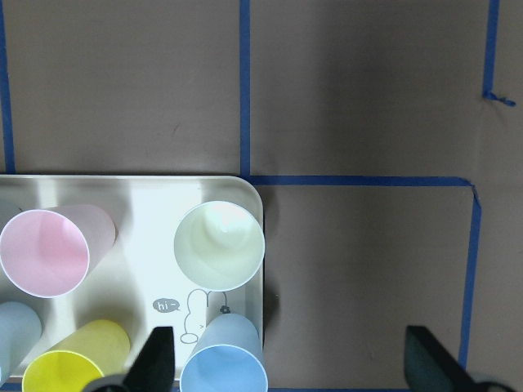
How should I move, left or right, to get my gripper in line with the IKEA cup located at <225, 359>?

left

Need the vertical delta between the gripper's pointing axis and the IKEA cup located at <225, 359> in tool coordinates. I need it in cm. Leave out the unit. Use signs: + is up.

-14.5

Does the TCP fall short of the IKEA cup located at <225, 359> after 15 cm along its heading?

yes

